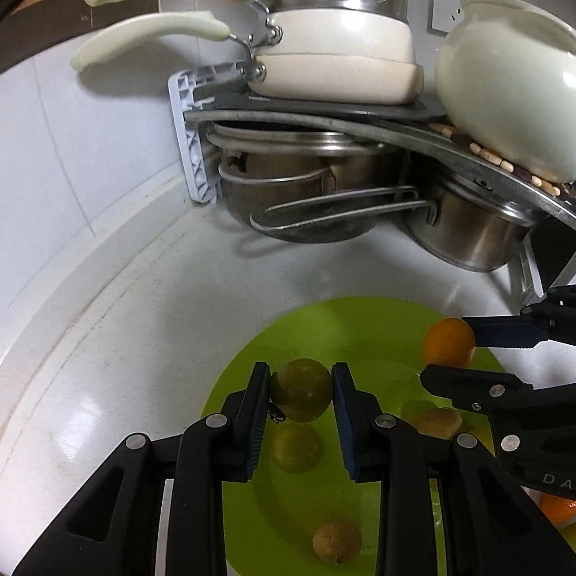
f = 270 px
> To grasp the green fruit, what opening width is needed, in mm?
27 millimeters
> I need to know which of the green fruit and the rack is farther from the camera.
The rack
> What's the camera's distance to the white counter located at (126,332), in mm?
199 millimeters
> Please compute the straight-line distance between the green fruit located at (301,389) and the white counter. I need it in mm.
176 millimeters
